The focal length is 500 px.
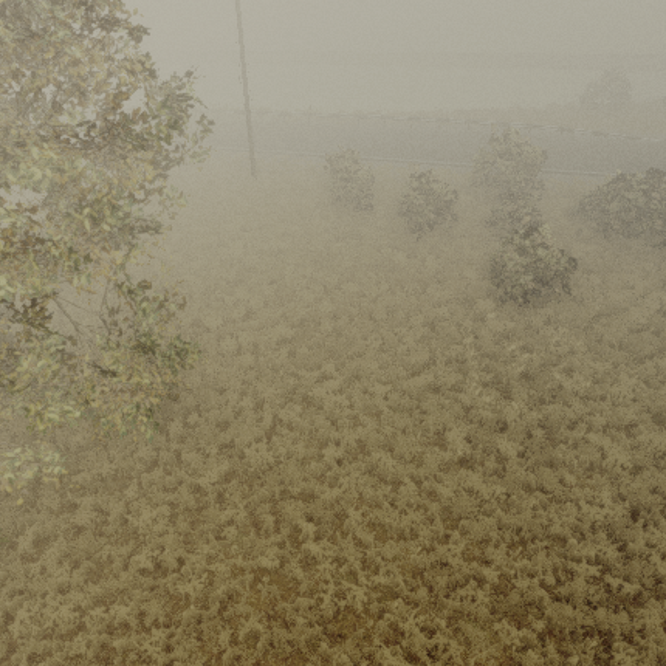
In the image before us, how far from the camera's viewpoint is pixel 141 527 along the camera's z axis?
37.3 ft

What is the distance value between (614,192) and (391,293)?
10755 mm

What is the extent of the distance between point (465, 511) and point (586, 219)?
17.3 metres

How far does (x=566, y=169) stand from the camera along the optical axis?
96.5ft

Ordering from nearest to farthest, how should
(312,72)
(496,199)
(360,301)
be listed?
(360,301), (496,199), (312,72)

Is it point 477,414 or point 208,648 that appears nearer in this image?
point 208,648

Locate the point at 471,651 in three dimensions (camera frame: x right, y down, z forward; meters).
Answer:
(2.50, 5.86, 9.96)

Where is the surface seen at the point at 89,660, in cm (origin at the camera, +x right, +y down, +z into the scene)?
(-465, 616, 937)

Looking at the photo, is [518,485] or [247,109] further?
[247,109]

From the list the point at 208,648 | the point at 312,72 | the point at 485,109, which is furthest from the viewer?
the point at 312,72

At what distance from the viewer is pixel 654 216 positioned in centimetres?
2072

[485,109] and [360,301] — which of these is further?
[485,109]

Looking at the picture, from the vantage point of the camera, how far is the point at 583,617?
10.6 m

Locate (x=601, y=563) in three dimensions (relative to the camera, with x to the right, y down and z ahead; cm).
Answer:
(550, 473, 1133)

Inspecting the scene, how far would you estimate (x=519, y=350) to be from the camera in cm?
1648

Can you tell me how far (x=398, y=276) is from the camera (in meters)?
19.7

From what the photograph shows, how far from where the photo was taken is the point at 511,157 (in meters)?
24.7

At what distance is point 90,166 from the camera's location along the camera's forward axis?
8.45 meters

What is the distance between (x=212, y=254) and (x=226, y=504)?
12572 millimetres
